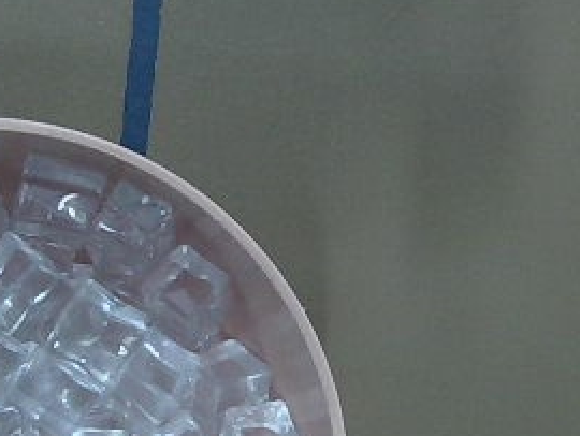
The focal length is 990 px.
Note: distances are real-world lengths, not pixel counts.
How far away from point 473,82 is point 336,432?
15.7cm

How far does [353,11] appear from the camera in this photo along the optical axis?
0.368 metres

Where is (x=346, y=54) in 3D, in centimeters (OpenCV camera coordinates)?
(2.0, -5.9, 36.7)

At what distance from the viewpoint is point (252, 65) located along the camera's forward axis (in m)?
0.364

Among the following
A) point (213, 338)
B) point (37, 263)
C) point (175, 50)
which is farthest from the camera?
point (175, 50)

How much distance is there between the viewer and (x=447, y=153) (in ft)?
1.216

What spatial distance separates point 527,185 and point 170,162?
5.15 inches

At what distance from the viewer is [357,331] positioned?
366 mm

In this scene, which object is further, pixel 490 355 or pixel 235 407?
pixel 490 355

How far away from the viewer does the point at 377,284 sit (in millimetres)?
367

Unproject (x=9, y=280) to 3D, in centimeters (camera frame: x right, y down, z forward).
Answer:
(-8.6, 1.9, 29.8)

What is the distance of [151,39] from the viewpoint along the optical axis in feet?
1.183

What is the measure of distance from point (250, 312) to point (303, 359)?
0.114ft

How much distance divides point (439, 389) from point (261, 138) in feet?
0.373

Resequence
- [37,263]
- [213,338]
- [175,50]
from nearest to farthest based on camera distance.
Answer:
1. [37,263]
2. [213,338]
3. [175,50]

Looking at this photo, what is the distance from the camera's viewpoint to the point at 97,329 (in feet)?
0.978

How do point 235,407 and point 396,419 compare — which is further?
point 396,419

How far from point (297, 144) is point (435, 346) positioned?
0.090 metres

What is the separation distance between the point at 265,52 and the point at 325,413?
147mm

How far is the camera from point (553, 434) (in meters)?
0.373

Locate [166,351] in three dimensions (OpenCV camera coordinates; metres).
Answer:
(-0.038, 0.041, 0.303)

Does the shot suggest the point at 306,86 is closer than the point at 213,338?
No

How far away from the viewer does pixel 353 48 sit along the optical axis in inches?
14.48
